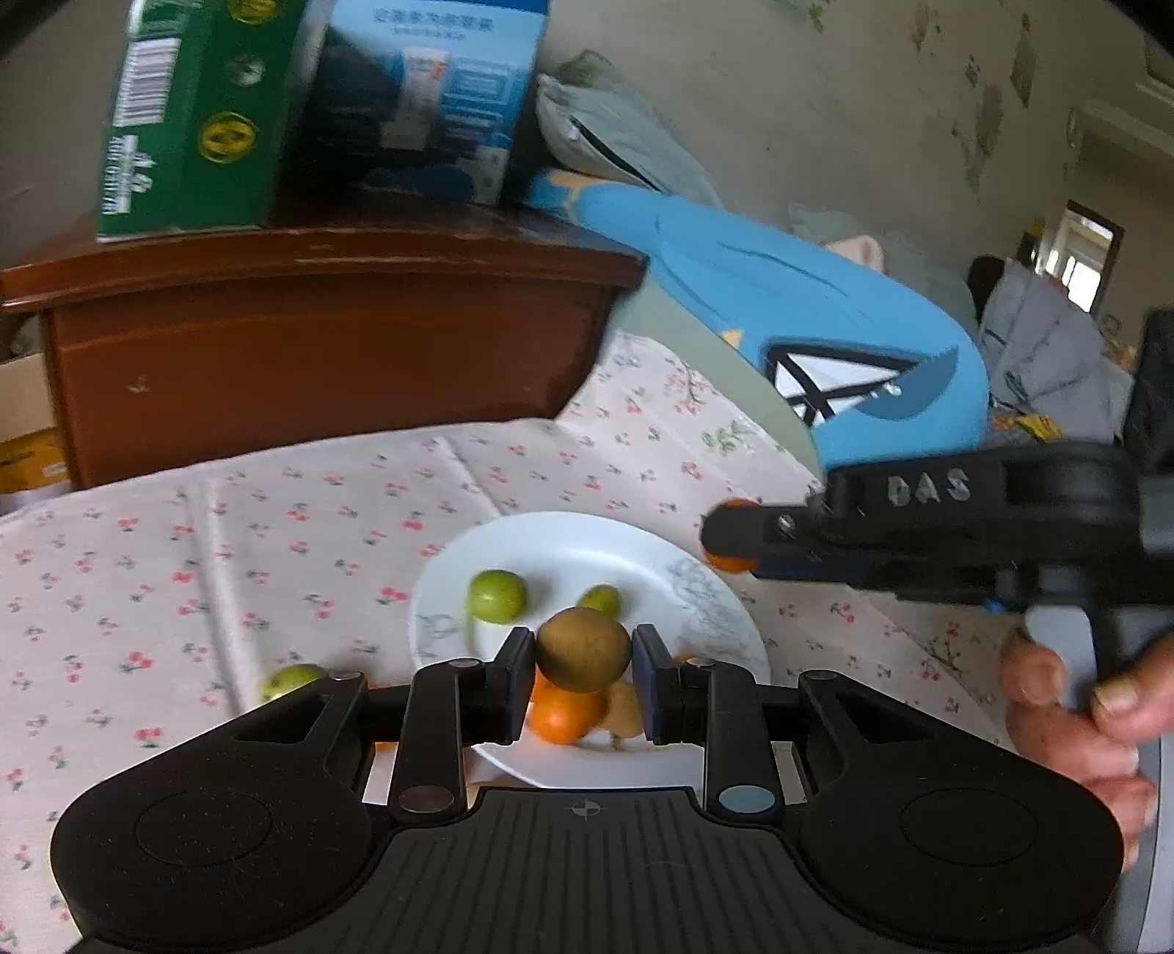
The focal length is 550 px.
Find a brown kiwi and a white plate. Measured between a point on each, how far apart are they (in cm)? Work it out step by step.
Brown kiwi: at (585, 650), depth: about 14.5 cm
White plate: at (564, 555), depth: about 35.1 cm
Gap across the image: about 1.7 cm
Depth gap = 35.1 - 14.5 = 20.6 cm
Total distance = sqrt(gap across the image^2 + depth gap^2) = sqrt(1.7^2 + 20.6^2) = 20.7 cm
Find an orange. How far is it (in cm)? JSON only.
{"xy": [564, 717], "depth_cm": 22.6}
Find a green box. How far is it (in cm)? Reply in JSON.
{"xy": [221, 164], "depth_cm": 21.1}
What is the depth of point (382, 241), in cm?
30.0
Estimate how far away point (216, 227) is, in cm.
23.3
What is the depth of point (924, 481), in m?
0.110
